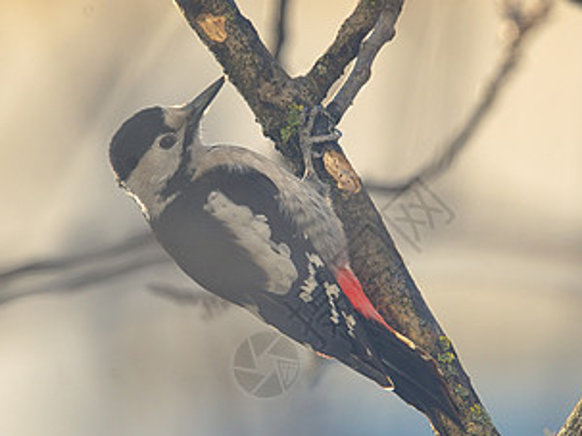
Q: Depth of the woodpecker at (264, 244) from the viewer, in cm?
A: 64.7
Q: Depth to the surface at (233, 164), please. Give it in cm.
A: 65.2
Q: Tell me the distance between the camera and the surface at (469, 302). Give it in cm.
A: 70.1
Q: Depth estimate for the surface at (160, 37), please. Give it in cm.
A: 70.5
Q: How far away does the surface at (444, 20) sit from the point where this was shot, in cm?
A: 71.3
